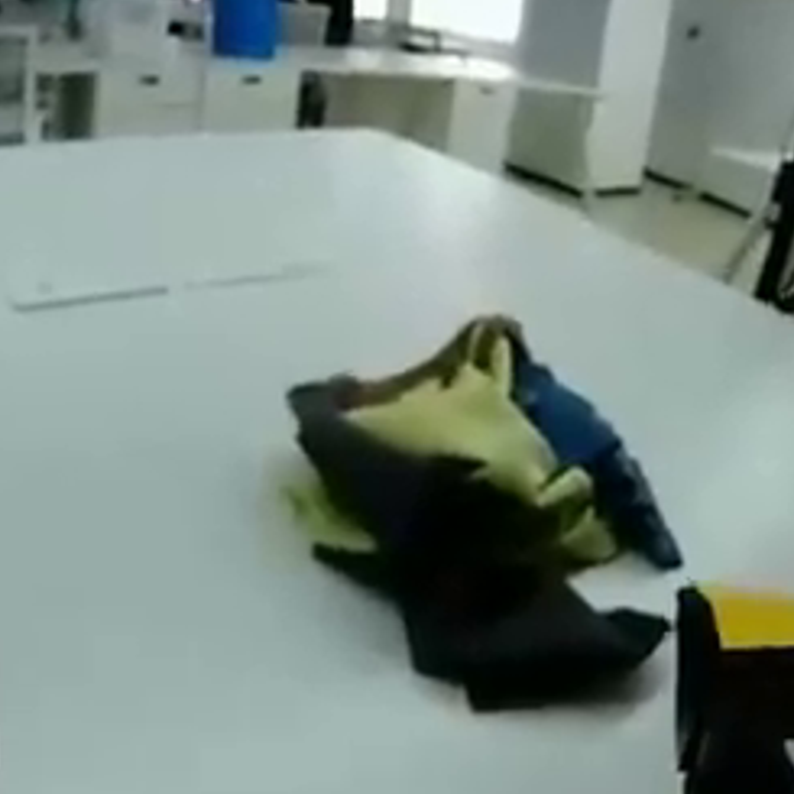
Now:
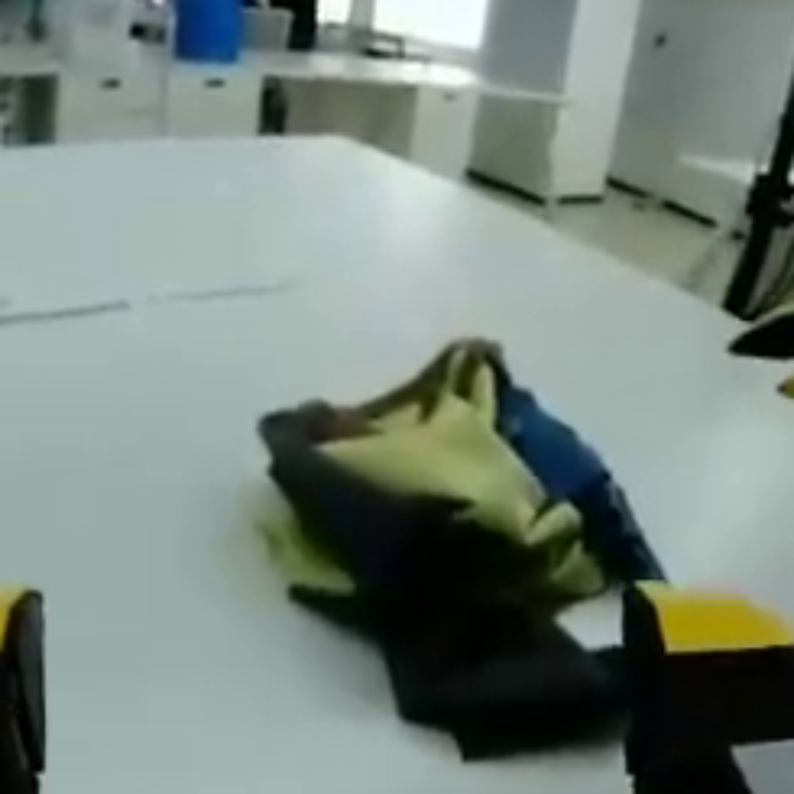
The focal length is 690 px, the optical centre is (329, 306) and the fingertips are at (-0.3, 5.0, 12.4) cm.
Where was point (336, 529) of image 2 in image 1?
[361, 494]
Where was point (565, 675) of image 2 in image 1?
[575, 635]
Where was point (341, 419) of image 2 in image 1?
[367, 391]
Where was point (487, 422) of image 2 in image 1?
[503, 392]
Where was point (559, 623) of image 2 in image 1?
[570, 585]
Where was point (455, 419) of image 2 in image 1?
[473, 389]
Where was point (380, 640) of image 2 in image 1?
[399, 598]
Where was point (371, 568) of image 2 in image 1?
[392, 530]
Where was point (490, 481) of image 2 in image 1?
[502, 443]
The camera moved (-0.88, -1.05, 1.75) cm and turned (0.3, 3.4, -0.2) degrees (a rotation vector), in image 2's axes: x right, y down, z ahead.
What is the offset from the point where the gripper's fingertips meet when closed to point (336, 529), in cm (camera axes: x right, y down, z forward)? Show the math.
In image 1: (361, 494)
Lens distortion: too large to triangulate
Depth: about 29.3 cm
Right of the camera: about 0.3 cm
Down from the camera: about 9.8 cm
From the fingertips = (right, down, depth) - fingertips = (0.3, 9.8, 29.3) - (-0.3, 5.0, 12.4) = (0.6, 4.8, 16.9) cm
Would closing now pinch that exact spot? no
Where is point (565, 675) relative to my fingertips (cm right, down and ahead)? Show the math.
In image 1: (575, 635)
Lens distortion: too large to triangulate
Depth: about 24.2 cm
Right of the camera: about 9.7 cm
Down from the camera: about 15.2 cm
From the fingertips = (right, down, depth) - fingertips = (9.7, 15.2, 24.2) - (-0.3, 5.0, 12.4) = (10.0, 10.2, 11.8) cm
Would closing now pinch that exact spot? no
